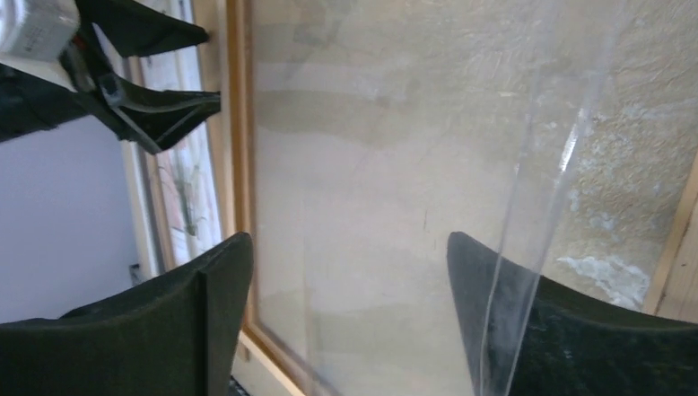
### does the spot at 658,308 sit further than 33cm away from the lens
No.

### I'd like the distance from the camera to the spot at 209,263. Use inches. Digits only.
4.3

